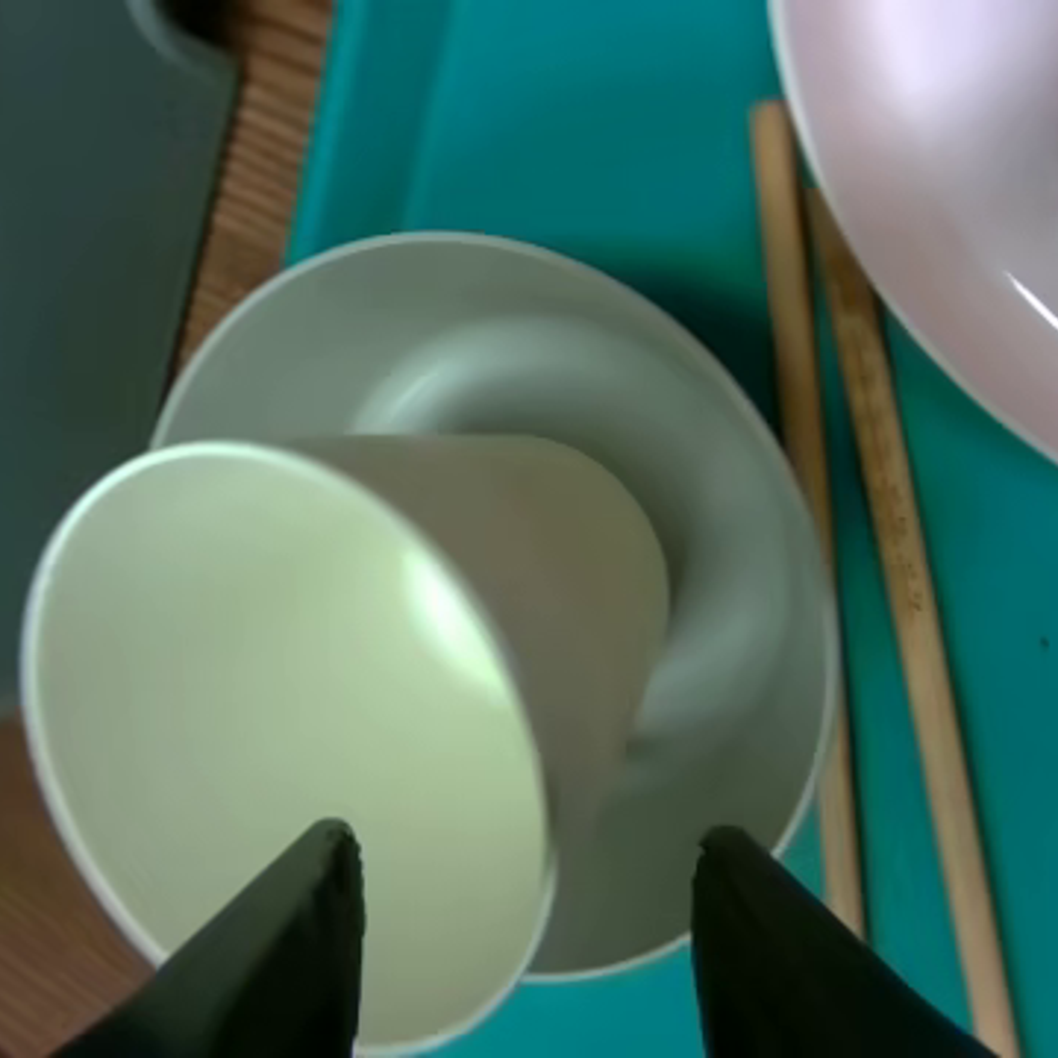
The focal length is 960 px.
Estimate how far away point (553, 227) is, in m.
0.178
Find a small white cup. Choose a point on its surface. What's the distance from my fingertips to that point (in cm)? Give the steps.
Where the fingertips would meet: at (522, 875), depth ≈ 9.5 cm
Small white cup: at (345, 618), depth ≈ 15.2 cm
Ahead = object depth − fingertip depth = 15.2 − 9.5 = 5.7 cm
Right of the fingertips ≈ -2.8 cm
Down from the fingertips ≈ -2.0 cm
Distance = √(ahead² + right² + down²) = √(5.7² + (-2.8)² + (-2.0)²) = 6.7 cm
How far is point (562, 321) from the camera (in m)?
0.166
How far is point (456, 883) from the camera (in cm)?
13.0
